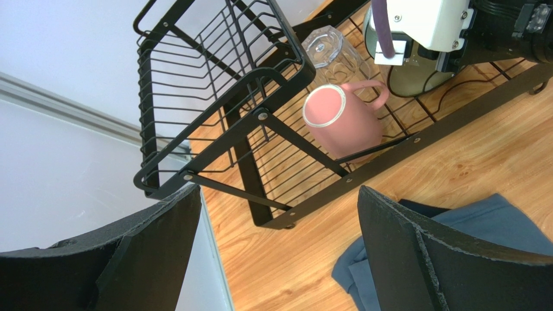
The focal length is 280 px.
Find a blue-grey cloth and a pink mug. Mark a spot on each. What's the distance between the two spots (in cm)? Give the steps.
Blue-grey cloth: at (488, 219), depth ≈ 29.0 cm
Pink mug: at (342, 123), depth ≈ 32.3 cm
Offset in the image plane ≈ 17.9 cm
Depth offset = 32.3 − 29.0 = 3.3 cm
Total distance = √(offset in the image plane² + depth offset²) = √(17.9² + 3.3²) = 18.2 cm
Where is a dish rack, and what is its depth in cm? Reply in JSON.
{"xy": [195, 83], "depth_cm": 59.8}
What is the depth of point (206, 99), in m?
0.64
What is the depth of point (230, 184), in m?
0.56
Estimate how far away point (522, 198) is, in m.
0.30
